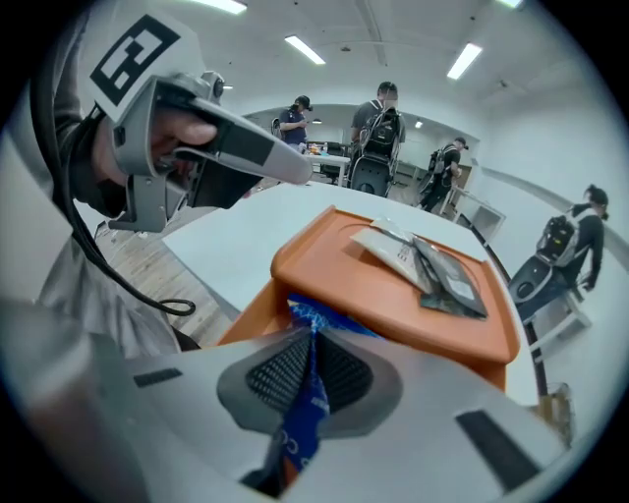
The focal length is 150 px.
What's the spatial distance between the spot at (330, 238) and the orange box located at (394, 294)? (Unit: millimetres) 86 millimetres.
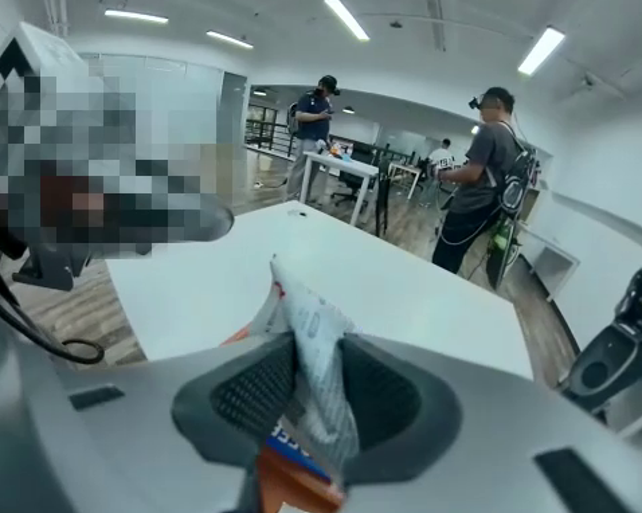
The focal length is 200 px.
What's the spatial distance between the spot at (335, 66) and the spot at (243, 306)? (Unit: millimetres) 5395 millimetres.
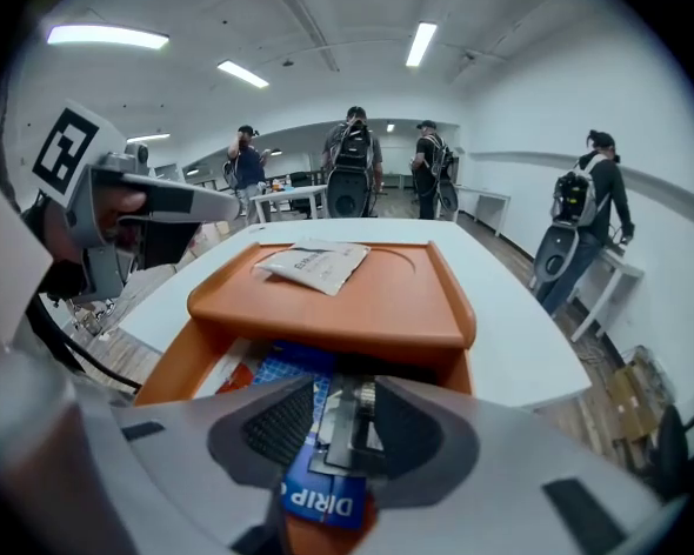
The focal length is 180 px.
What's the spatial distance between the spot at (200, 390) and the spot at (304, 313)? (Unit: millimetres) 134 millimetres.
